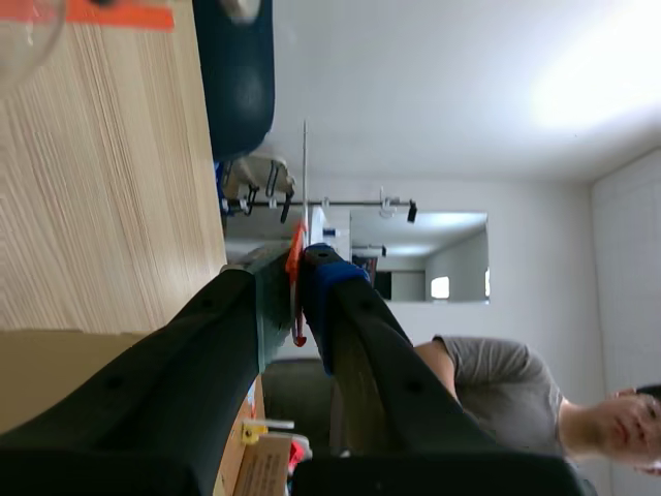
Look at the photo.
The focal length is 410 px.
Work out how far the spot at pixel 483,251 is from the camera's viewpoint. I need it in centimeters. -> The spot at pixel 483,251 sits about 265.1 centimeters away.
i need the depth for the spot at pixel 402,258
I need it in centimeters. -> I'd estimate 309.1 centimeters.
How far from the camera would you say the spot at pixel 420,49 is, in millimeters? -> Depth: 1418 millimeters.
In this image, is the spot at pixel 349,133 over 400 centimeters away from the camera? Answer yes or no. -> No
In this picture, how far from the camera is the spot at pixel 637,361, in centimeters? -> Its depth is about 218.9 centimeters.
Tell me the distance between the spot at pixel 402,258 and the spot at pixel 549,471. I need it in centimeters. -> Around 308.7 centimeters.
